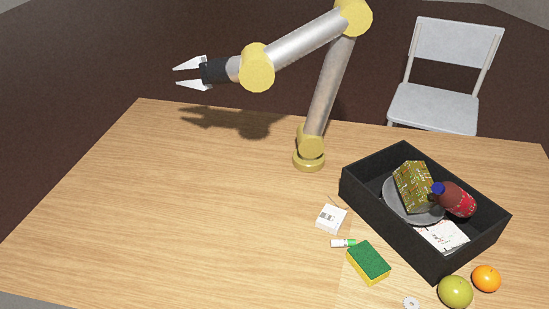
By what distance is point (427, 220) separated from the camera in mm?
1045

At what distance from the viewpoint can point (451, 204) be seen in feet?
3.01

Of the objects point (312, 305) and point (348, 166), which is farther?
point (348, 166)

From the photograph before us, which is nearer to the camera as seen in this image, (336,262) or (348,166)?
(336,262)

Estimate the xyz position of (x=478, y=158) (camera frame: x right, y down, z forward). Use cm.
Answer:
(73.6, 1.4, 131.6)

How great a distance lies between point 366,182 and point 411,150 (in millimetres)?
177

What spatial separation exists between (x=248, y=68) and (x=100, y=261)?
66.1cm

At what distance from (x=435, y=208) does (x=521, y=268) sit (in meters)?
0.26

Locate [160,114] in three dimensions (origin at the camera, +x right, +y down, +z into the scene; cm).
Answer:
(-48.4, -16.7, 154.7)

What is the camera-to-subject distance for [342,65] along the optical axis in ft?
3.40

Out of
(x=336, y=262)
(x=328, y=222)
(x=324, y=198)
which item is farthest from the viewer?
(x=324, y=198)

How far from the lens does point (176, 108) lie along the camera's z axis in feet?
5.19

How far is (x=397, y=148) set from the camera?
120.5 centimetres

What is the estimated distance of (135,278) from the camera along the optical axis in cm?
96.3

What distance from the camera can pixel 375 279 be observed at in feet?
3.02

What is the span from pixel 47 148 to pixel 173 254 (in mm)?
1953

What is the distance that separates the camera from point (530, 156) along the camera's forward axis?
132.1cm
